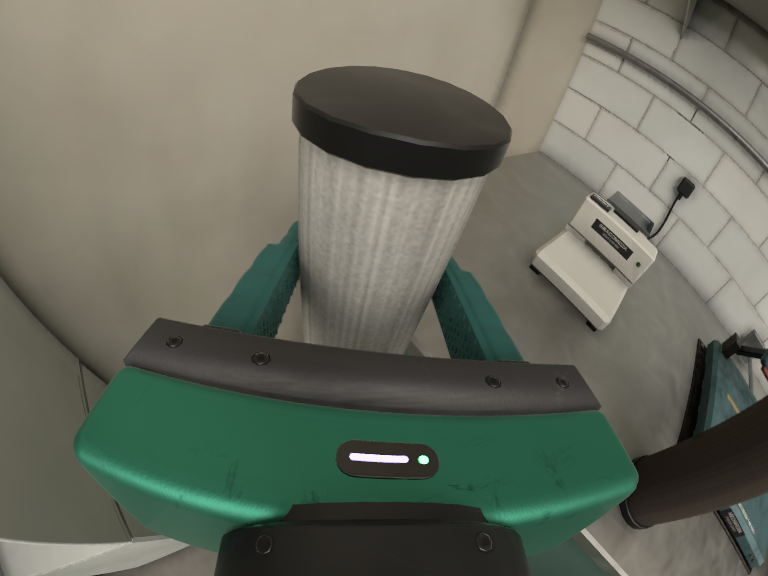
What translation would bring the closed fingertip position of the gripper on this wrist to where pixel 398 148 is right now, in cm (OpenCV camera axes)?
(1.4, -0.9, -13.0)

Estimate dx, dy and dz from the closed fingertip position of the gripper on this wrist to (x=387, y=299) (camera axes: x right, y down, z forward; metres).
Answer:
(0.011, 0.032, -0.074)

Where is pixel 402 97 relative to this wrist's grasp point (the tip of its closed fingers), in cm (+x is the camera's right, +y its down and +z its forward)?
(1.6, -3.9, -11.0)

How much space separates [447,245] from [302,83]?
8.2 cm

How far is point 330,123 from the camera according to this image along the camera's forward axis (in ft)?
0.251

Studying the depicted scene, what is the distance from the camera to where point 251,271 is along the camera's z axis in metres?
0.126

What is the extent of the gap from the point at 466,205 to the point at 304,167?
0.058 metres

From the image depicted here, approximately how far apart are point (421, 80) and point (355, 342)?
0.429ft

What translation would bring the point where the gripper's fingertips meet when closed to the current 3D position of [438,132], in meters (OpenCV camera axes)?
(0.025, -0.016, -0.126)

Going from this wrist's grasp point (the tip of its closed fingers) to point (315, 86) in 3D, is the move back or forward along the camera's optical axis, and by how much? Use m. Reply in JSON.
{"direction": "back", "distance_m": 0.114}

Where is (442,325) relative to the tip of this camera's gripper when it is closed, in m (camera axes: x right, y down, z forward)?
(0.039, 0.046, -0.051)

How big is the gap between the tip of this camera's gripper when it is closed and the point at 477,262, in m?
0.229

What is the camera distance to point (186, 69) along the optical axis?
0.295 meters

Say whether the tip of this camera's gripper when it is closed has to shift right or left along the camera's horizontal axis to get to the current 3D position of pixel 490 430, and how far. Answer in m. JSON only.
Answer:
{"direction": "right", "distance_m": 0.033}

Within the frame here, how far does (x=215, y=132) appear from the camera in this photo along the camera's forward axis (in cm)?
39.7

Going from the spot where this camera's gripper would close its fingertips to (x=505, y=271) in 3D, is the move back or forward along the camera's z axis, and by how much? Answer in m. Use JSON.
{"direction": "forward", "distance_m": 0.188}

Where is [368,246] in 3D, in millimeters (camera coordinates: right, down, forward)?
(-5, -14, 108)

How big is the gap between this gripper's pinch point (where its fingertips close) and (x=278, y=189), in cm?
43.5

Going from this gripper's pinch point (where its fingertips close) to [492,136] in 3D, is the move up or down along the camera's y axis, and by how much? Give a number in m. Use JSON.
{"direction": "up", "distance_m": 0.020}

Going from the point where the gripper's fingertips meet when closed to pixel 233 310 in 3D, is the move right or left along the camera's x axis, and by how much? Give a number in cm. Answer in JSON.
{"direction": "left", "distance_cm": 4.2}
